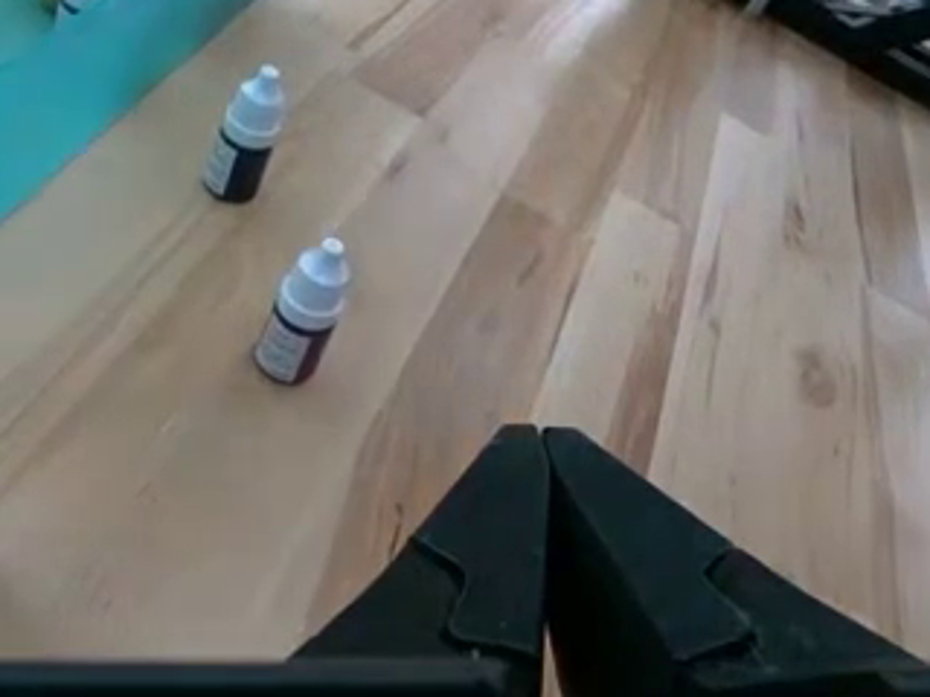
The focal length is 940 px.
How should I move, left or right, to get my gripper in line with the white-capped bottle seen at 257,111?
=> left
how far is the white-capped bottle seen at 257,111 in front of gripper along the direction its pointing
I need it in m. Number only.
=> 0.210
